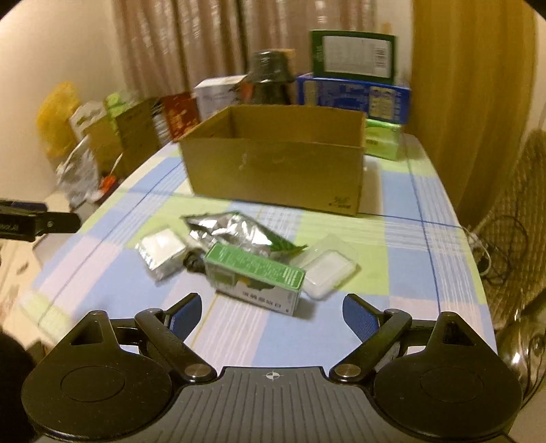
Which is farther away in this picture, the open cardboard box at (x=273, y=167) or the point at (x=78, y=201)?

the point at (x=78, y=201)

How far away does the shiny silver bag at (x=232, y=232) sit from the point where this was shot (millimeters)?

about 378 millimeters

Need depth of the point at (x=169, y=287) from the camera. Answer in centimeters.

about 34.8 centimeters

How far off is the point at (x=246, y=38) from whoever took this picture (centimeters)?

about 126.4 centimeters

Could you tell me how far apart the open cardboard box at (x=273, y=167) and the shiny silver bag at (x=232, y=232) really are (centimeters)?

about 13.1 centimeters

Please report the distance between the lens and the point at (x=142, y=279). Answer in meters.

about 0.358 meters

